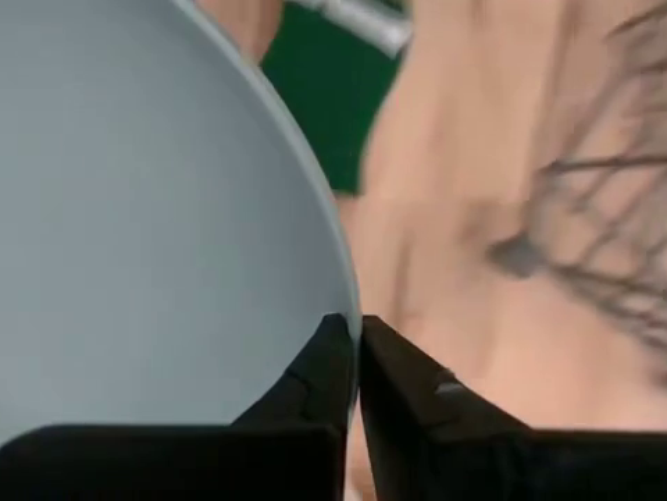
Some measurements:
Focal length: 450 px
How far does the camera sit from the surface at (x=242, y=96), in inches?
4.1
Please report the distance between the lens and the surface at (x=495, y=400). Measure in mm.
294
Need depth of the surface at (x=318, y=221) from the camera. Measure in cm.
11.1
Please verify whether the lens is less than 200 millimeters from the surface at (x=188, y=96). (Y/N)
Y.
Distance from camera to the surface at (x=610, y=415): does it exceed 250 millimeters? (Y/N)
Y.
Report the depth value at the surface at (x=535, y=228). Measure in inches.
11.1
